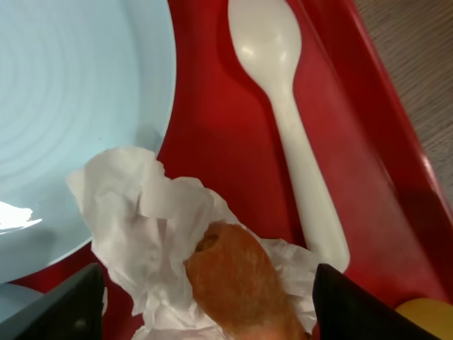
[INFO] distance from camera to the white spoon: 5.7 inches
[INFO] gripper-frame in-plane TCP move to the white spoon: right 1.0 inches, up 2.7 inches
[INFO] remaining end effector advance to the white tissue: 0.9 inches
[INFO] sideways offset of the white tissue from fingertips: left 0.9 inches
